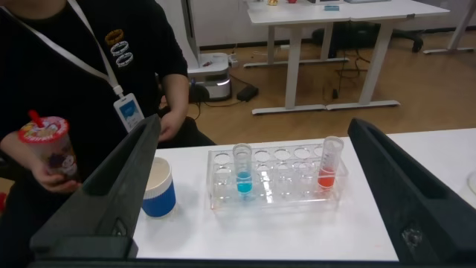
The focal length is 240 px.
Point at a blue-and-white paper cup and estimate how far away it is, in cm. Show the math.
Location: (159, 201)
Edges: (155, 216), (168, 164)
Size in the image = √((168 - 155)² + (216 - 164)²) = 54 px
True size ≈ 9.5 cm
Distance = focal length · true size / size in the image = 240 · 9.5 / 54 = 42.2 cm
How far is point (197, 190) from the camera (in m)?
0.467
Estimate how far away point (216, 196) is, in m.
0.453
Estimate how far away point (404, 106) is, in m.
1.900
